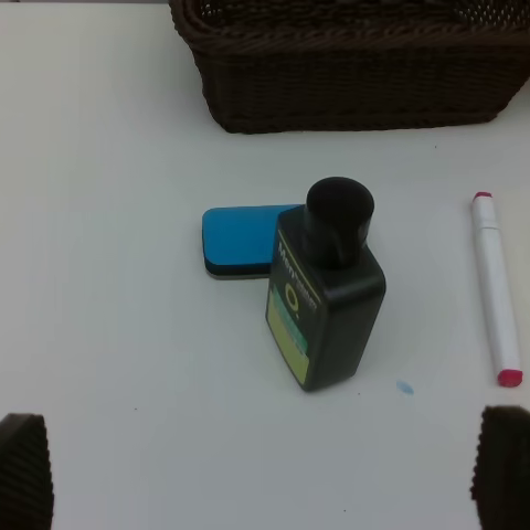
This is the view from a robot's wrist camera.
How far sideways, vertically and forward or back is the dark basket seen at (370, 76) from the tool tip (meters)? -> Right 0.089 metres / up 0.014 metres / forward 0.390 metres.
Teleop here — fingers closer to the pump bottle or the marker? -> The pump bottle.
